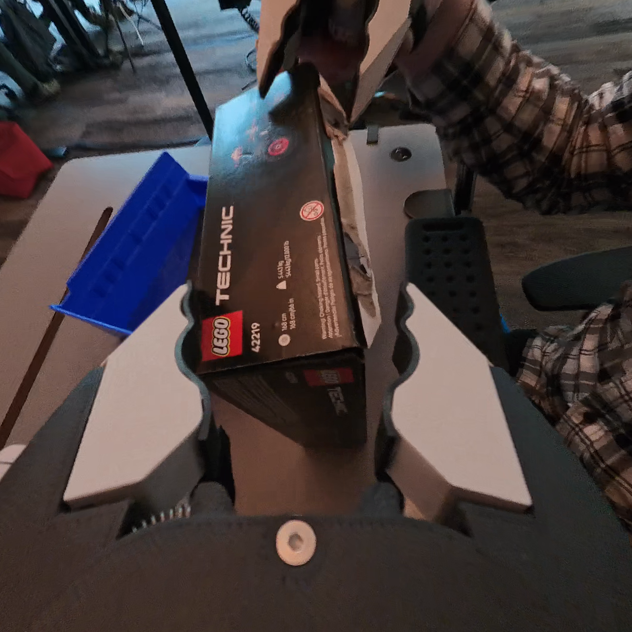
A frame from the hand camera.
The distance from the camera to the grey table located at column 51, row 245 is 56 centimeters.
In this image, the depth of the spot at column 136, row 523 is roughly 6 centimeters.
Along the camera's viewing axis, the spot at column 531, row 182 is 39 centimeters out.
